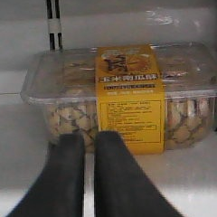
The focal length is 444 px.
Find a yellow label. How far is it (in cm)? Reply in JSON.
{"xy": [128, 90], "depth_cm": 47.9}
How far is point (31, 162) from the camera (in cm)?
53.1
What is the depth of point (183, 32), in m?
0.610
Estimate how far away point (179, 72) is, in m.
0.517
